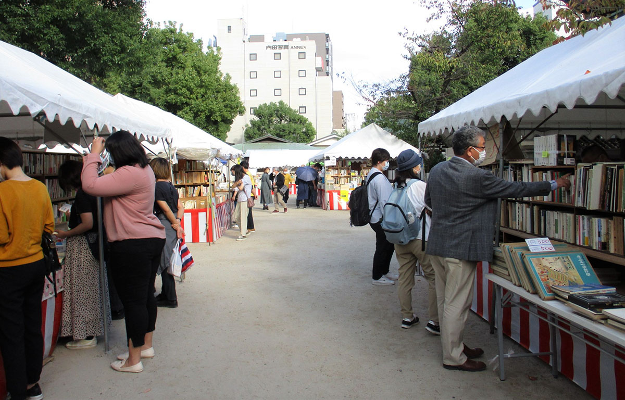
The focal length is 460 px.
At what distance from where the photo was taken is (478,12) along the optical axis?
14.8 meters

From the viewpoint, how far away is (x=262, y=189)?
18.9 metres

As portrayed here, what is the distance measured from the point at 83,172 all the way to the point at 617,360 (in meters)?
3.77

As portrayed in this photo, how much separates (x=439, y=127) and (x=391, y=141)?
39.5 feet

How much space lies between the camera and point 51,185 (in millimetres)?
7418

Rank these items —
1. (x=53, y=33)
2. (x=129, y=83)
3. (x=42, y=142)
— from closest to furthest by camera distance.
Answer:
(x=42, y=142) → (x=53, y=33) → (x=129, y=83)

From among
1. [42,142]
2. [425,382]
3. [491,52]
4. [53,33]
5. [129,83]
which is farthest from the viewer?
[129,83]

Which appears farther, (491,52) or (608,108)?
(491,52)

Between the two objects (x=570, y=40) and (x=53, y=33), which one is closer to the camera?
(x=570, y=40)

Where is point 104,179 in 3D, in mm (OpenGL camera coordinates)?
(-1515, 150, -3389)

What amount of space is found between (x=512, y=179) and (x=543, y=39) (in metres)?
18.8

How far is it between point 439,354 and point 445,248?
1.15 metres

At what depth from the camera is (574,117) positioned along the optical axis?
21.1 ft

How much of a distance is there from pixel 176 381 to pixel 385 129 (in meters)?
16.4

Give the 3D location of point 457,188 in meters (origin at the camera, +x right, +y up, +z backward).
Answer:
(1.09, 0.08, -3.52)

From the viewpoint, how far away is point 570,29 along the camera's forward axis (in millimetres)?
5406

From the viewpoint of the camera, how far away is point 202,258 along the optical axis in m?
8.84

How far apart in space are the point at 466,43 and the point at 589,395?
1434 cm

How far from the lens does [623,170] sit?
3.44 metres

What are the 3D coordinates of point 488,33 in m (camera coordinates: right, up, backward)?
(5.73, 5.43, -15.09)

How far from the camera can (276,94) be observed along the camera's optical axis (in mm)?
78938

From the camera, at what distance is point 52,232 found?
3500mm

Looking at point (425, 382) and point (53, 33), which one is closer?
point (425, 382)
